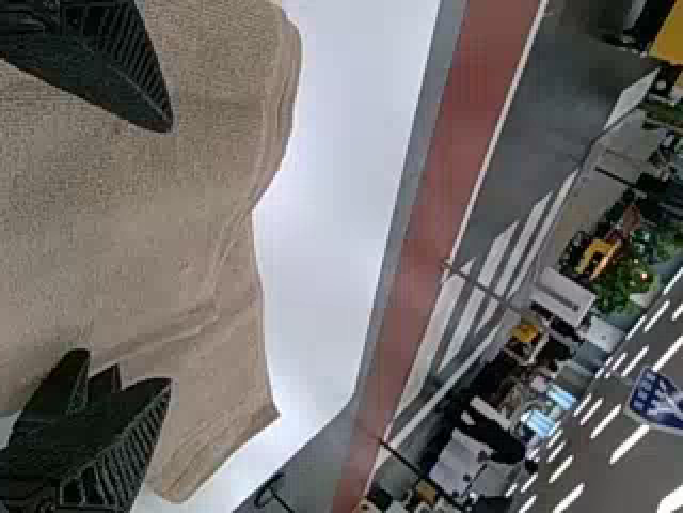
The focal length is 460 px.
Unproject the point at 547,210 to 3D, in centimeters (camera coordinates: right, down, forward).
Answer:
(252.0, -56.1, 554.1)

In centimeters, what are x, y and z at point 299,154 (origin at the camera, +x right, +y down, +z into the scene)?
(-3.5, -8.7, 39.7)

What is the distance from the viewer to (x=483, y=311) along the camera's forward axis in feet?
18.813

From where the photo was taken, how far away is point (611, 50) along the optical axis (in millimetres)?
4147

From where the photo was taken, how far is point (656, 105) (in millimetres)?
7085

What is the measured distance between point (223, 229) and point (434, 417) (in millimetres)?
7487

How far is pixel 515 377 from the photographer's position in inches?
338.35

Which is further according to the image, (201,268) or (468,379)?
(468,379)

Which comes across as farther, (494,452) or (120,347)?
(494,452)

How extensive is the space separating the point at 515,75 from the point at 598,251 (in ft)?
20.989

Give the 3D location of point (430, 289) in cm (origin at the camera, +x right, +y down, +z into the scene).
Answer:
(73.5, 27.3, 380.0)

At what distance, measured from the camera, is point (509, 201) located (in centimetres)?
414.9

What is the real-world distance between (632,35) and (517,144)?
154.2cm

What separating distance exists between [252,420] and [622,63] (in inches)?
221.97

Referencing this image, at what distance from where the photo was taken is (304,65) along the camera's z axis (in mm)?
348

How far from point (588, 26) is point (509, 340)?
19.457 feet

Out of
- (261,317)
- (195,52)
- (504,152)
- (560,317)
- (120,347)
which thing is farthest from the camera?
(560,317)

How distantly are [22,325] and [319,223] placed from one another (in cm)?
26.8

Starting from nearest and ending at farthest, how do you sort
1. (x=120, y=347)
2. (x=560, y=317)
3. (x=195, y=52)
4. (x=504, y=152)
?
(x=195, y=52), (x=120, y=347), (x=504, y=152), (x=560, y=317)

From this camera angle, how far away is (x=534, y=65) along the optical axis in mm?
2954

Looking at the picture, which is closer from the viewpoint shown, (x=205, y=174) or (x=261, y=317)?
(x=205, y=174)

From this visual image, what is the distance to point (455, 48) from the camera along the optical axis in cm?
213.6

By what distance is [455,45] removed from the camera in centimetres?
212.7
